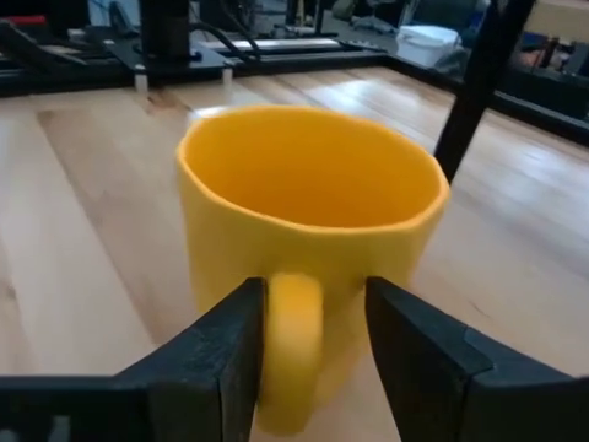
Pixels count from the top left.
Compared with the handle at (293, 301), does the mug at (313, 192) need the focus ring turned more toward infinity? Answer: yes
In 'the handle at (293, 301) is ___ the camera than the mug at (313, 192)', which phrase, farther from or closer to, would make the sentence wrong? Answer: farther from
